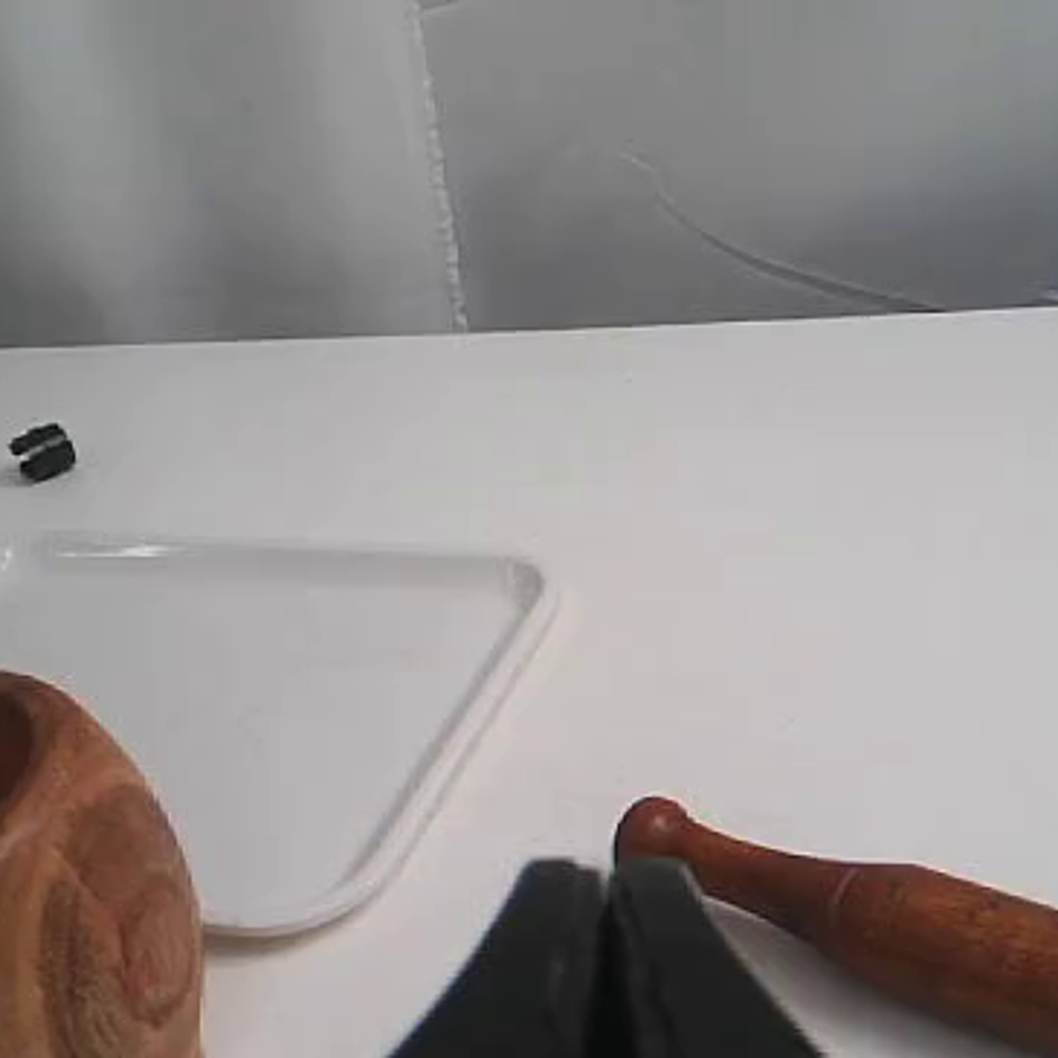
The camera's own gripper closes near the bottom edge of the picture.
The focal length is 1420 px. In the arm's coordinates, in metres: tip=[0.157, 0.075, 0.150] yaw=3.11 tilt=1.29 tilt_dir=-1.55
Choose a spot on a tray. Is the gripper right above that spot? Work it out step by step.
Tray: pixel (300, 697)
Going straight down, the gripper lands: below the image
Error right in the image ≈ -0.127 m
Error up in the image ≈ 0.307 m
Image right, in the arm's axes = (cos(yaw), sin(yaw)) = (cos(3.11), sin(3.11)) = (-1.000, 0.032)
Image up, in the arm's axes = (-sin(yaw), cos(yaw)) = (-0.032, -1.000)
Move = error right * image right + error up * image up = -0.127 * (-1.000, 0.032) + 0.307 * (-0.032, -1.000) = (0.117, -0.311) m
New position = tip + move = (0.157, 0.075) + (0.117, -0.311) = (0.274, -0.236) m
Distance to move = sqrt(0.117^2 + (-0.311)^2) = 0.332 m
Lined up (within 0.02 m)? 0.332 >= 0.02, so no
